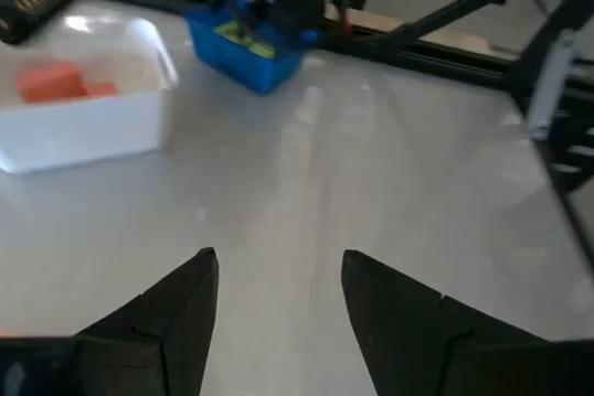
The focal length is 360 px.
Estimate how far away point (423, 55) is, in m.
0.57
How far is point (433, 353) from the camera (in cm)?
6.3
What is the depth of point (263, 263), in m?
0.33
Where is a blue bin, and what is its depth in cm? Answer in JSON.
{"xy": [260, 72], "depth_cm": 45.8}
